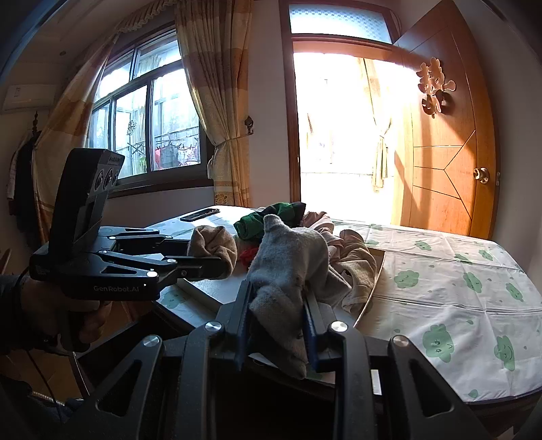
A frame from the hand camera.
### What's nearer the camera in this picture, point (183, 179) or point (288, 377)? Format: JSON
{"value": "point (288, 377)"}

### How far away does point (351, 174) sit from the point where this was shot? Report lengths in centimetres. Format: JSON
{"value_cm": 271}

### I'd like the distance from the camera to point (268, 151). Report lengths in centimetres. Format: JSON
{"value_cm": 125}

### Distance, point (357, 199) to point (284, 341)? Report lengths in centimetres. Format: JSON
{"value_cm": 301}

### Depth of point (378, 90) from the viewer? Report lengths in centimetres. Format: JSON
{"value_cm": 215}

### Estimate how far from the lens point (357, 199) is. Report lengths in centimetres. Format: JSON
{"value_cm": 280}

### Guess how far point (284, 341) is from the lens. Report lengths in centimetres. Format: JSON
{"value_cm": 9}

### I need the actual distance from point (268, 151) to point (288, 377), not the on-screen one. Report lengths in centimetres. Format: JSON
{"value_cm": 127}

